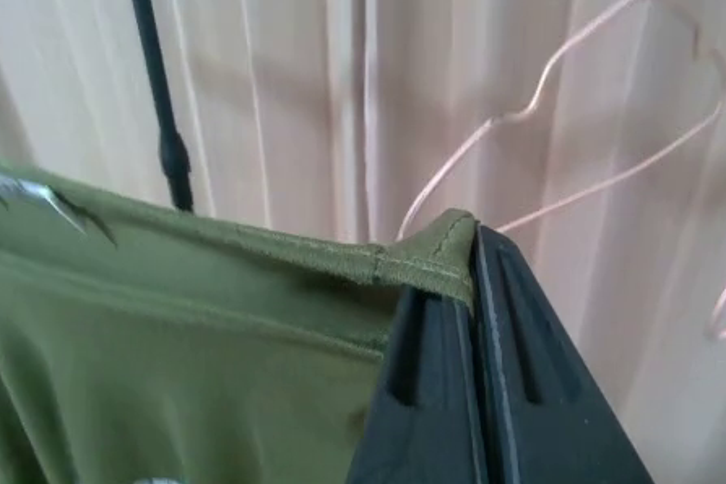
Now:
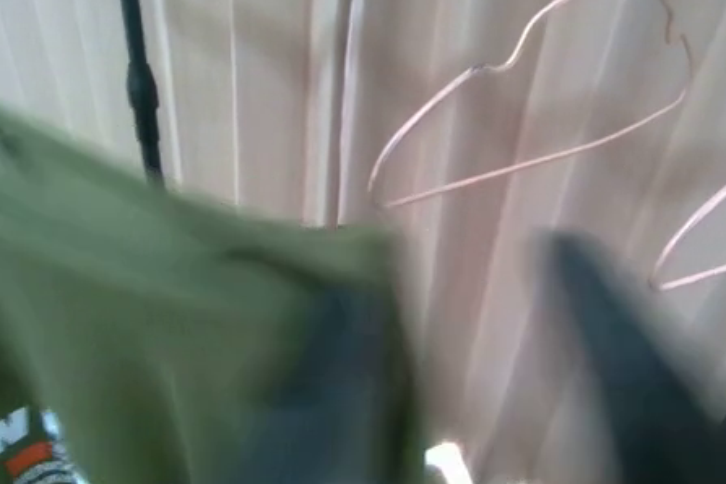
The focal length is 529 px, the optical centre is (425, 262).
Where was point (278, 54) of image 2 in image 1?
[301, 106]
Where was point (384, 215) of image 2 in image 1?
hidden
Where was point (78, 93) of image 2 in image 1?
[117, 161]
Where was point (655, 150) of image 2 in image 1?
[693, 164]
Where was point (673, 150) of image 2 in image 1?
[712, 163]
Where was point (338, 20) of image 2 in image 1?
[356, 67]
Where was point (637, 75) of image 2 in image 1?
[666, 90]
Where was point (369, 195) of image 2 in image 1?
[401, 235]
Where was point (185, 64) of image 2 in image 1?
[214, 124]
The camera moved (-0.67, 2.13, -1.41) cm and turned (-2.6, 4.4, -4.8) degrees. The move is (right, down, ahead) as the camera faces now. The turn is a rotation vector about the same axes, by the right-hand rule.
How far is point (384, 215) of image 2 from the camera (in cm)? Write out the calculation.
Same point in image 1: hidden, so can't triangulate
Estimated depth ≈ 87.2 cm
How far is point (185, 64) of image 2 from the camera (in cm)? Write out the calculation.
Same point in image 1: (214, 124)
Lens distortion: small
Corrected for the turn = (214, 124) rotated by (2.6, -4.4, 4.8) degrees = (176, 73)
Shift in x = 176 − 185 = -9 px, too small to triangulate
Estimated depth ≈ 85.8 cm
